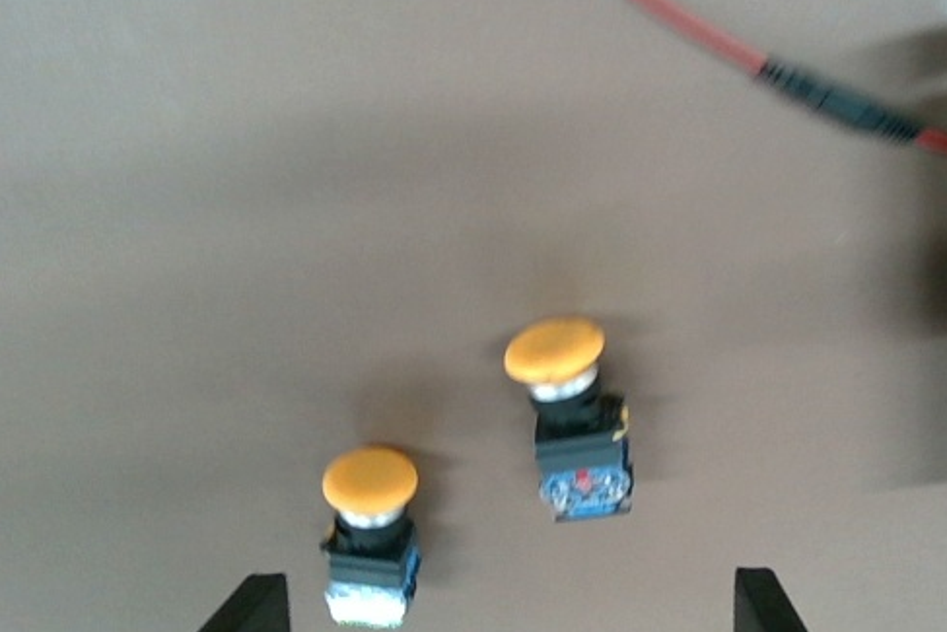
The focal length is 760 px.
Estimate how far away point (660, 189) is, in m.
0.28
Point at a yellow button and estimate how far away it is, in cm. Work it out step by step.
Position in the image: (555, 351)
Opposite edges: (506, 351), (601, 351)
Apparent span = 601 - 506 = 95 px
Real span: about 3.7 cm
Distance = focal length * real span / apparent span = 760 * 3.7 / 95 = 29.6 cm
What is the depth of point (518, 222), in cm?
29.0
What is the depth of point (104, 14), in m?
0.27
